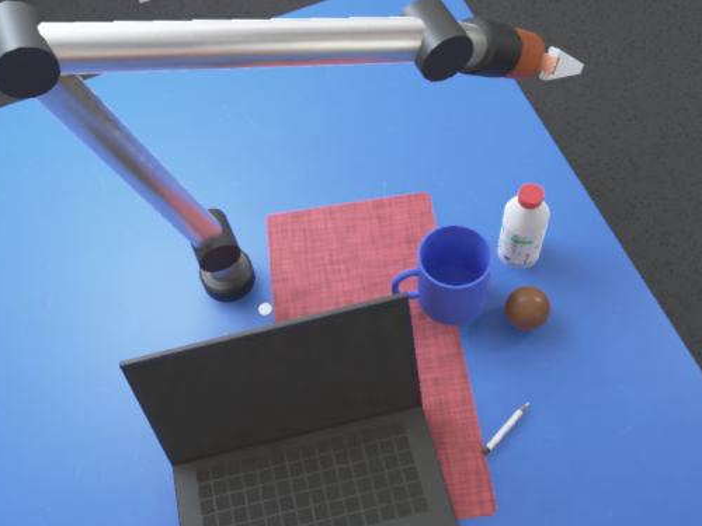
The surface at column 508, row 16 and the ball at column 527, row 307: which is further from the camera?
the surface at column 508, row 16
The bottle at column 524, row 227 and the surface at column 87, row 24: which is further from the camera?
the bottle at column 524, row 227
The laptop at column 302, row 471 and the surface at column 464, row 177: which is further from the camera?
the surface at column 464, row 177
